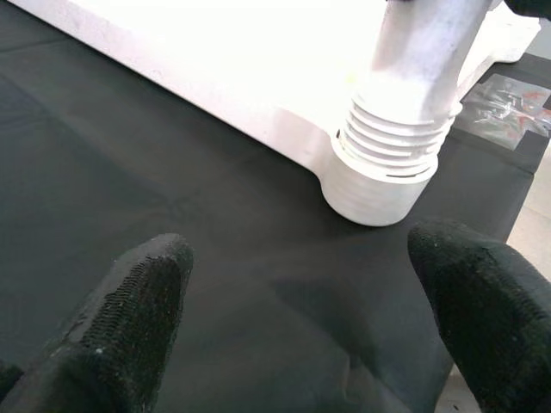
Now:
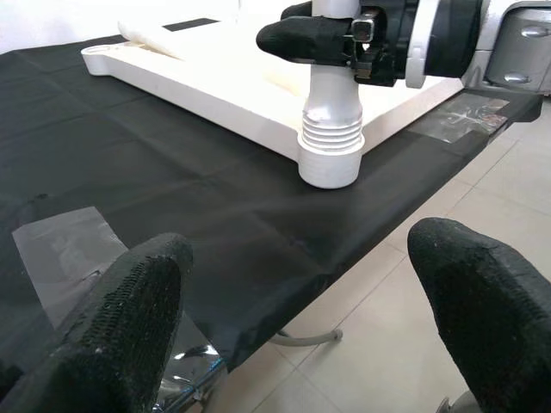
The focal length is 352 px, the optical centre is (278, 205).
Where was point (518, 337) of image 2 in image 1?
on the gripper
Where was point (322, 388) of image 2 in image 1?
hidden
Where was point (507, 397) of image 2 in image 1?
on the gripper
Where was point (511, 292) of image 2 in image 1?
on the gripper
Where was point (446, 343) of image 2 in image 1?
on the gripper
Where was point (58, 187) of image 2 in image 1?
out of view
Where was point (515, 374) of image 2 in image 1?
on the gripper
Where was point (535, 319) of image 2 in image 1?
on the gripper
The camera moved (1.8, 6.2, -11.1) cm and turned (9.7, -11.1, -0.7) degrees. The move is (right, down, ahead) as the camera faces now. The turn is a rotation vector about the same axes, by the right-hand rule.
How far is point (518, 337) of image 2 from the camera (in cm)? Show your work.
Same point in image 1: it moves with the camera, so can't triangulate
Estimated depth ≈ 6.1 cm
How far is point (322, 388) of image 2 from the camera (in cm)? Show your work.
Same point in image 1: hidden, so can't triangulate
Estimated depth ≈ 82.3 cm
